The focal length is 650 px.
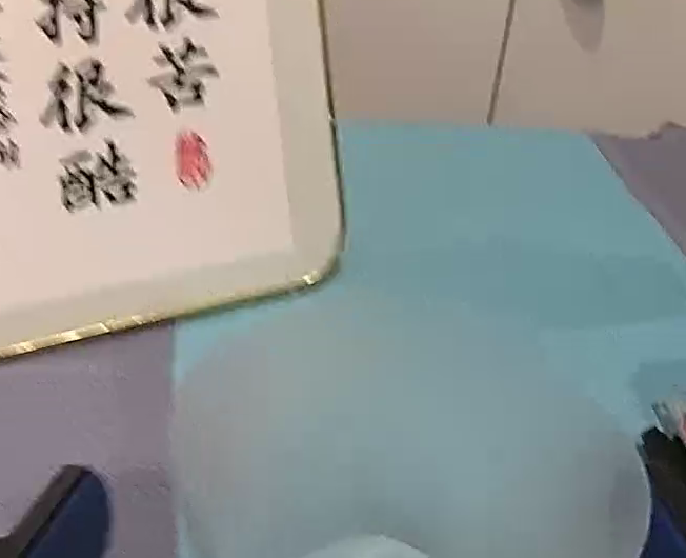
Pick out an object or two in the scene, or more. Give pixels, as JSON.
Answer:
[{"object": "frosted plastic cup", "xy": [400, 510]}]

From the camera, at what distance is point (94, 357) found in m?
0.223

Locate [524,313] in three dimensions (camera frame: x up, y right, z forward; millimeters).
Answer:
(-14, 75, 259)

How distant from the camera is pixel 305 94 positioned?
0.240 metres

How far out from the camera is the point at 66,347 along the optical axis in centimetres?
22.6

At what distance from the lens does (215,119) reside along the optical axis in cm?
22.9

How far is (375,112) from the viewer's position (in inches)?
22.51

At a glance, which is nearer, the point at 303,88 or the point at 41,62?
the point at 41,62

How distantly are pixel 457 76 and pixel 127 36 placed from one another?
1.310 feet

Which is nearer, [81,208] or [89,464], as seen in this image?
[89,464]

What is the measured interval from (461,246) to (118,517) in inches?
7.42

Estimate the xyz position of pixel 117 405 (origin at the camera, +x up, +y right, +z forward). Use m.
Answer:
(-0.043, -0.077, 0.208)

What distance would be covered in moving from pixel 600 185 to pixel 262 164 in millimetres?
211

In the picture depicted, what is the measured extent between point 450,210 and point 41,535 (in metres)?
0.261

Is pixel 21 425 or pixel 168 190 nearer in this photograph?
pixel 21 425

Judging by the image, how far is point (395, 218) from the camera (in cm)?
30.6

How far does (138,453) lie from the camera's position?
0.194 metres

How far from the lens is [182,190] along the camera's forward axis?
0.756 feet
